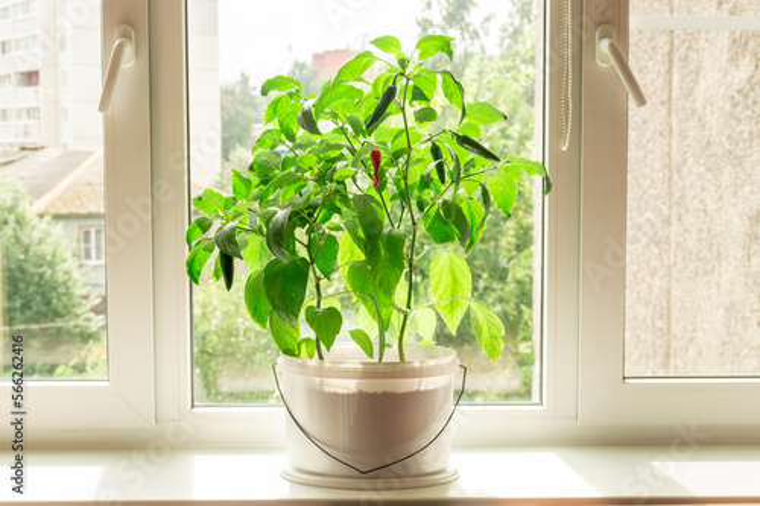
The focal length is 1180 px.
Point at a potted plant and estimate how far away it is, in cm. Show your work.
Position in the image: (364, 251)
Edges: (348, 485), (379, 38)
Size in the image = sqrt((379 - 348)^2 + (485 - 38)^2) = 448 px
Actual size: about 47.9 cm
Depth = focal length * actual size / size in the image = 1180 * 47.9 / 448 = 126.2 cm
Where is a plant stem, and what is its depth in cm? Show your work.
Position in the image: (414, 225)
Edges: (405, 359), (408, 79)
Size in the image = sqrt((408 - 405)^2 + (359 - 79)^2) = 280 px
Actual size: about 30.1 cm
Depth = focal length * actual size / size in the image = 1180 * 30.1 / 280 = 126.8 cm
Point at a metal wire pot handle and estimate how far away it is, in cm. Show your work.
Position in the image: (383, 465)
Edges: (298, 429), (447, 426)
Size in the image = sqrt((447 - 298)^2 + (429 - 426)^2) = 149 px
Actual size: about 16.0 cm
Depth = focal length * actual size / size in the image = 1180 * 16.0 / 149 = 126.7 cm
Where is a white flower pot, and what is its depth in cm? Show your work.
Position in the image: (370, 418)
Edges: (288, 423), (450, 412)
Size in the image = sqrt((450 - 288)^2 + (423 - 412)^2) = 162 px
Actual size: about 17.4 cm
Depth = focal length * actual size / size in the image = 1180 * 17.4 / 162 = 126.7 cm
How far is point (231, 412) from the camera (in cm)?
142.5
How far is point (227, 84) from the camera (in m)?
1.434
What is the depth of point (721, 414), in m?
1.440
